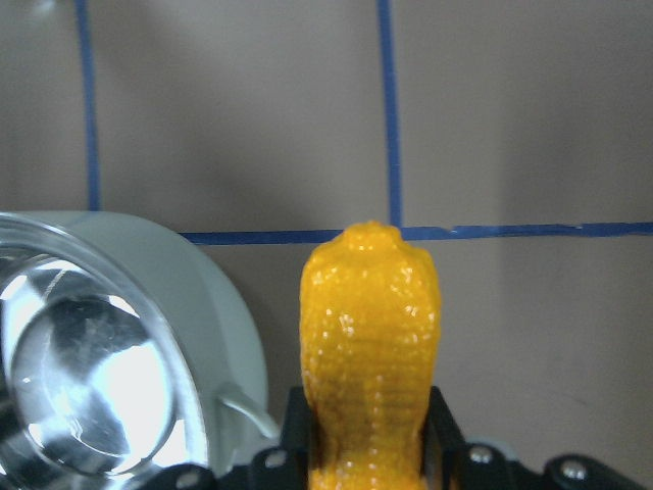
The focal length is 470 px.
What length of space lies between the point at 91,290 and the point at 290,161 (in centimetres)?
16.6

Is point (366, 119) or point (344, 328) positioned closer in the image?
point (344, 328)

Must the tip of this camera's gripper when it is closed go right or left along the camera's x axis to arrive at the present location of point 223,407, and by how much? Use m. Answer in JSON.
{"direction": "left", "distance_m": 0.070}

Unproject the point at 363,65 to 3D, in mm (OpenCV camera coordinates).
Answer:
(23, -131, 350)

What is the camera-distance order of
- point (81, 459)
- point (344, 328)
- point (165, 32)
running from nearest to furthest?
point (344, 328) → point (81, 459) → point (165, 32)

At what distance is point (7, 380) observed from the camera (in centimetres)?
33.0

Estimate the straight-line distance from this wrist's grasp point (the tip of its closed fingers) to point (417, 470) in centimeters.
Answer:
2.4

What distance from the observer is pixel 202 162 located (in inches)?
14.47

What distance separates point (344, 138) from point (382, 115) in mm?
32

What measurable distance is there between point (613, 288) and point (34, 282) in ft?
1.316

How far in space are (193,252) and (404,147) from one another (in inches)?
6.65

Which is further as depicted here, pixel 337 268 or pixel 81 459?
pixel 81 459

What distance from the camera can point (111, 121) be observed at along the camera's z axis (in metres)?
0.376

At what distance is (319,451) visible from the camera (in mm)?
143

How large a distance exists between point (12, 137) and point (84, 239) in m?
0.213

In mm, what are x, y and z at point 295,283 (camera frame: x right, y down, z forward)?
(-29, 32, 361)

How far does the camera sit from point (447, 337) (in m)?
0.348

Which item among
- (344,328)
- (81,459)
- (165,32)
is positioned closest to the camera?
(344,328)

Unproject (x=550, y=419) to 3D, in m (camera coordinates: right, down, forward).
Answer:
(0.157, 0.128, 0.340)

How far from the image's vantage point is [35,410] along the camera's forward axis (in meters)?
0.330

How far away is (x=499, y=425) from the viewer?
1.131 ft

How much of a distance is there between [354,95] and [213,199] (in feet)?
0.439

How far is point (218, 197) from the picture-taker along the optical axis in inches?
14.43

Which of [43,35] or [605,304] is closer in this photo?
[605,304]

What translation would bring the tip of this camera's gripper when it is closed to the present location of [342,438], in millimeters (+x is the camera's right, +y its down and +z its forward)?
(-8, -2, -21)

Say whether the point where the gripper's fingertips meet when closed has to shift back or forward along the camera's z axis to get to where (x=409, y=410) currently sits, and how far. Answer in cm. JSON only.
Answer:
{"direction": "back", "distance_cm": 2.2}

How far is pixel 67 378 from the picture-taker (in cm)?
32.6
